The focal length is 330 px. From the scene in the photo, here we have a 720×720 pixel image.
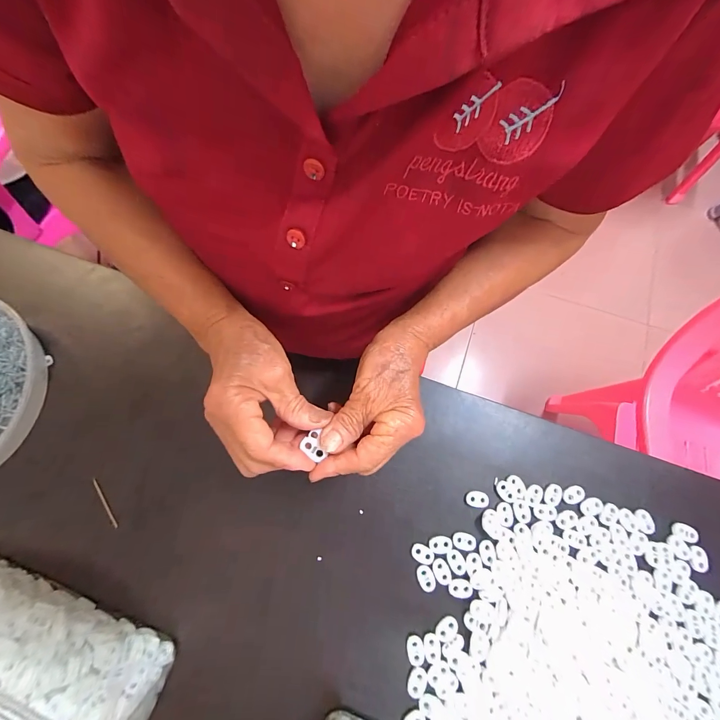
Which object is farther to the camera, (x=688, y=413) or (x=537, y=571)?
(x=688, y=413)

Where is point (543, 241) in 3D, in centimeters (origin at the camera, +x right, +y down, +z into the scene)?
(15.6, -10.1, 27.9)

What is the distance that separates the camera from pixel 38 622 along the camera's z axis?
0.276 m

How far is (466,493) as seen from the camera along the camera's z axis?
34.8 centimetres

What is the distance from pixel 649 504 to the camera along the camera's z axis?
343mm

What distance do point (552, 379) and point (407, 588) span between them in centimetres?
135.4

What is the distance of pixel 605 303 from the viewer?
4.518 feet

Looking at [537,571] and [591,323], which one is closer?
[537,571]

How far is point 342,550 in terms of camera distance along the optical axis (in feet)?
1.080

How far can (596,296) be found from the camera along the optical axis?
1.418 m

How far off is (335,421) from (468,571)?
0.217m

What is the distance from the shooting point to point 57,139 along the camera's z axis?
0.738ft

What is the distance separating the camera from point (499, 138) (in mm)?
167

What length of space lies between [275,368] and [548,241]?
0.248 meters

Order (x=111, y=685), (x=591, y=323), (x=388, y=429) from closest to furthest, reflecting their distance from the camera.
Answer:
1. (x=388, y=429)
2. (x=111, y=685)
3. (x=591, y=323)

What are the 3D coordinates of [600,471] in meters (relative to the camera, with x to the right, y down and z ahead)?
(0.256, 0.119, 0.349)

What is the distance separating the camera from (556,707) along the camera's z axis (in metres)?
0.281

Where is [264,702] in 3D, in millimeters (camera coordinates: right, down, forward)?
(-85, 304, 292)

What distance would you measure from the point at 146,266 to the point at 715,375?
42.43 inches

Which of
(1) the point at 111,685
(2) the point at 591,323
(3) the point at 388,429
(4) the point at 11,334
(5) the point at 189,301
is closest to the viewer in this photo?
(3) the point at 388,429

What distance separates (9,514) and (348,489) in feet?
1.135

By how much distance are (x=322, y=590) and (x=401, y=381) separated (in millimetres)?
231

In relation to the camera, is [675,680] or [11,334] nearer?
[675,680]
